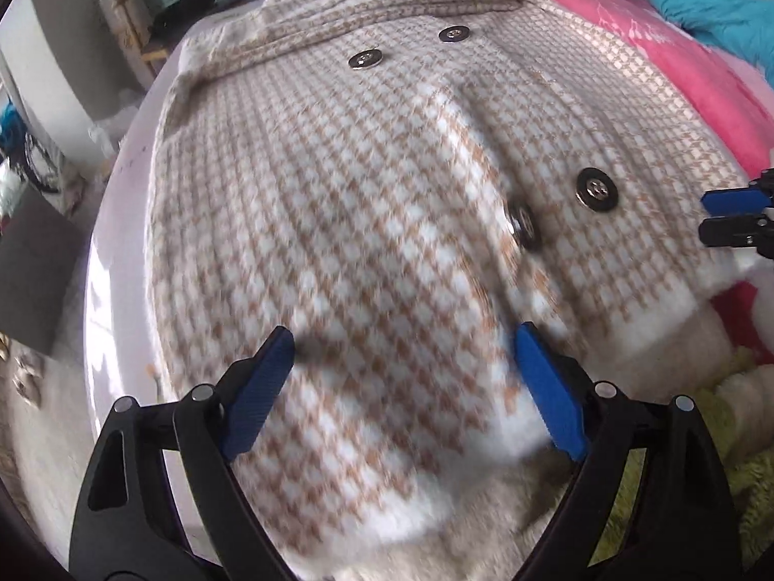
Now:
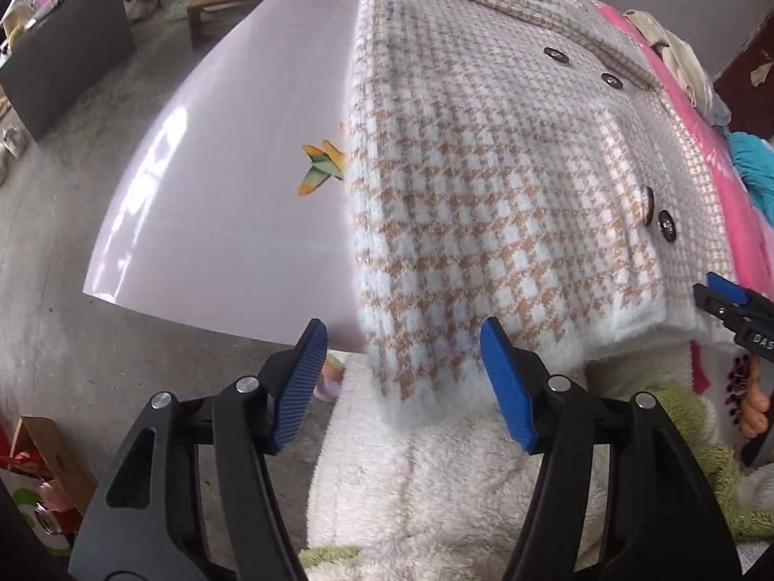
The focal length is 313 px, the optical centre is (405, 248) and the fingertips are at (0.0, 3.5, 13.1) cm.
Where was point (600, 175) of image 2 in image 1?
[442, 215]
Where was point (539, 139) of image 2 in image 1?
[333, 223]
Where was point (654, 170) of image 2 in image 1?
[547, 119]
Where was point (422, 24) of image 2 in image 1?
[199, 151]
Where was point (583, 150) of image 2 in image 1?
[410, 186]
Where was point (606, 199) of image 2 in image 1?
[455, 254]
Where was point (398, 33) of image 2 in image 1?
[173, 191]
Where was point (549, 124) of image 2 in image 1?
[346, 187]
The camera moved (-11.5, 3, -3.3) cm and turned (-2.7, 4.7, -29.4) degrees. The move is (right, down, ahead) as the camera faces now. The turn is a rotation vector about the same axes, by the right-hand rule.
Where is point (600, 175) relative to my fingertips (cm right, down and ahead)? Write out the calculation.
Same point in image 1: (442, 215)
Lens distortion: too large to triangulate
Depth ≈ 17.0 cm
Right of the camera ≈ 12.6 cm
Down from the camera ≈ -4.7 cm
From the fingertips = (right, down, depth) − fingertips = (12.6, -4.7, 17.0) − (0.0, 3.5, 13.1) = (12.6, -8.2, 3.9) cm
If I closed now, would that point be between the fingertips? no
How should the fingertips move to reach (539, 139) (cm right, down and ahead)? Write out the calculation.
Same point in image 1: (333, 223)
Lens distortion: too large to triangulate
Depth ≈ 16.8 cm
Right of the camera ≈ 8.1 cm
Down from the camera ≈ -6.6 cm
From the fingertips = (right, down, depth) − fingertips = (8.1, -6.6, 16.8) − (0.0, 3.5, 13.1) = (8.1, -10.1, 3.7) cm
If I closed now, would that point be between the fingertips? no
